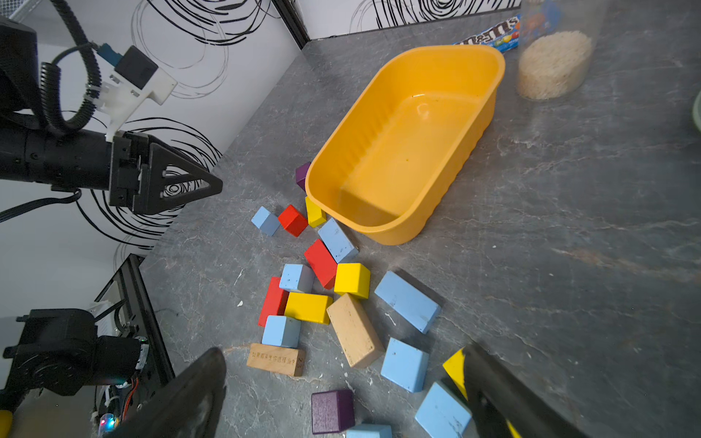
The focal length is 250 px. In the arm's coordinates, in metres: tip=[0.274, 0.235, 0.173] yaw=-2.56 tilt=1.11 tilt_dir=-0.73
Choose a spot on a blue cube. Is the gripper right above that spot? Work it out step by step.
Blue cube: pixel (405, 364)
Going straight down, the gripper lands at: (424, 376)
Gap right in the image ≈ -0.013 m
Gap up in the image ≈ 0.008 m
Image right, in the arm's axes = (cos(yaw), sin(yaw)) = (cos(-2.56), sin(-2.56)) = (-0.836, -0.549)
Image up, in the arm's axes = (-sin(yaw), cos(yaw)) = (0.549, -0.836)
Move = gap right * image right + gap up * image up = -0.013 * (-0.836, -0.549) + 0.008 * (0.549, -0.836) = (0.015, 0.000) m
Goal = tip + move = (0.274, 0.235) + (0.015, 0.000) = (0.289, 0.235) m
Distance to move = sqrt(0.015^2 + 0.000^2) = 0.015 m
Lined up (within 0.02 m)? 0.015 < 0.02, so yes
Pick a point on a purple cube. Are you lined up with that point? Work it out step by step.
Purple cube: pixel (332, 405)
Going straight down, the gripper lands at: (424, 376)
Gap right in the image ≈ -0.082 m
Gap up in the image ≈ -0.020 m
Image right, in the arm's axes = (cos(yaw), sin(yaw)) = (cos(-2.56), sin(-2.56)) = (-0.836, -0.549)
Image up, in the arm's axes = (-sin(yaw), cos(yaw)) = (0.549, -0.836)
Move = gap right * image right + gap up * image up = -0.082 * (-0.836, -0.549) + (-0.020) * (0.549, -0.836) = (0.058, 0.062) m
Goal = tip + move = (0.274, 0.235) + (0.058, 0.062) = (0.332, 0.297) m
Distance to move = sqrt(0.058^2 + 0.062^2) = 0.085 m
Lined up (within 0.02 m)? 0.085 >= 0.02, so no
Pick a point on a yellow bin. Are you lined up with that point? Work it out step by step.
Yellow bin: pixel (388, 163)
Going straight down, the gripper lands at: (424, 376)
Gap right in the image ≈ -0.012 m
Gap up in the image ≈ 0.242 m
Image right, in the arm's axes = (cos(yaw), sin(yaw)) = (cos(-2.56), sin(-2.56)) = (-0.836, -0.549)
Image up, in the arm's axes = (-sin(yaw), cos(yaw)) = (0.549, -0.836)
Move = gap right * image right + gap up * image up = -0.012 * (-0.836, -0.549) + 0.242 * (0.549, -0.836) = (0.143, -0.196) m
Goal = tip + move = (0.274, 0.235) + (0.143, -0.196) = (0.417, 0.039) m
Distance to move = sqrt(0.143^2 + (-0.196)^2) = 0.243 m
Lined up (within 0.02 m)? 0.243 >= 0.02, so no
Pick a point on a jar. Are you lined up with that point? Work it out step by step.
Jar: pixel (560, 25)
Going straight down, the gripper lands at: (424, 376)
Gap right in the image ≈ 0.179 m
Gap up in the image ≈ 0.252 m
Image right, in the arm's axes = (cos(yaw), sin(yaw)) = (cos(-2.56), sin(-2.56)) = (-0.836, -0.549)
Image up, in the arm's axes = (-sin(yaw), cos(yaw)) = (0.549, -0.836)
Move = gap right * image right + gap up * image up = 0.179 * (-0.836, -0.549) + 0.252 * (0.549, -0.836) = (-0.011, -0.309) m
Goal = tip + move = (0.274, 0.235) + (-0.011, -0.309) = (0.263, -0.074) m
Distance to move = sqrt((-0.011)^2 + (-0.309)^2) = 0.309 m
Lined up (within 0.02 m)? 0.309 >= 0.02, so no
